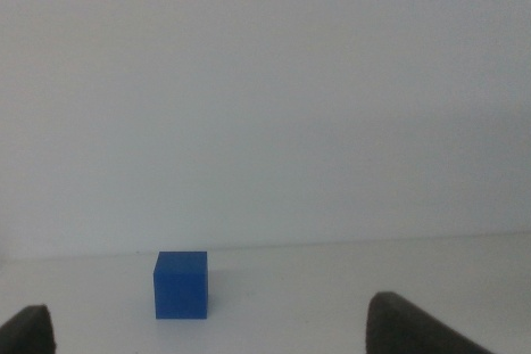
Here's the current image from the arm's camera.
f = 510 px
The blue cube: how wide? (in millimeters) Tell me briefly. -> 52 mm wide.
